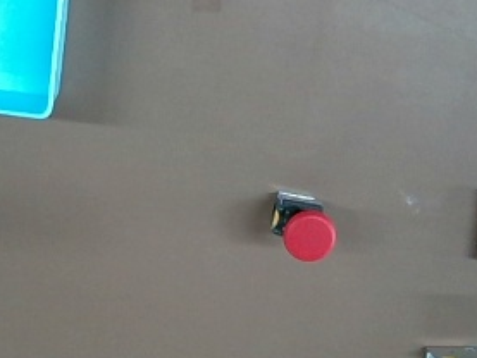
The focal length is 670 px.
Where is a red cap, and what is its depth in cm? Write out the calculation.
Pixel: (310, 231)
Edges: (283, 235), (334, 235)
Size in the image = 334 - 283 = 51 px
Physical size: about 3.8 cm
Distance from the camera = focal length * physical size / size in the image = 670 * 3.8 / 51 = 49.9 cm
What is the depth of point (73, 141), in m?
0.551
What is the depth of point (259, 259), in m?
0.571
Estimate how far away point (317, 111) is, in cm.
55.5
